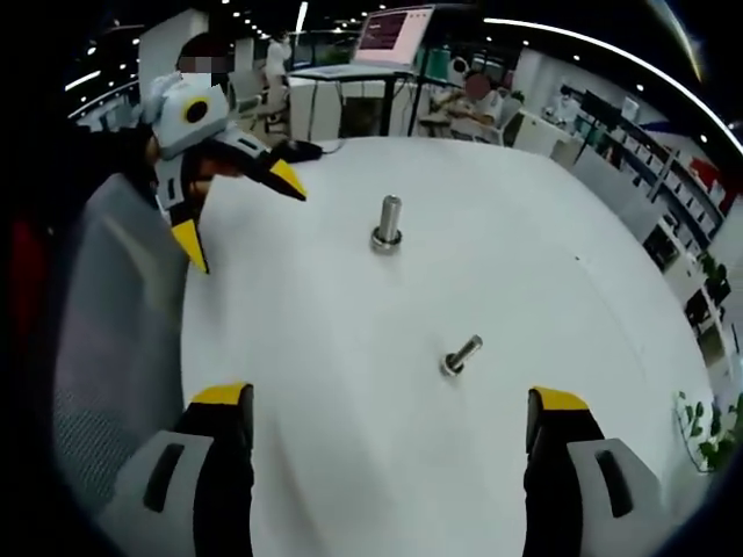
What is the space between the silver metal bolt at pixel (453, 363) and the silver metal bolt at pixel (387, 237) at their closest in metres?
About 0.129 m.

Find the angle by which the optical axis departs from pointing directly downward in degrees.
About 39 deg.

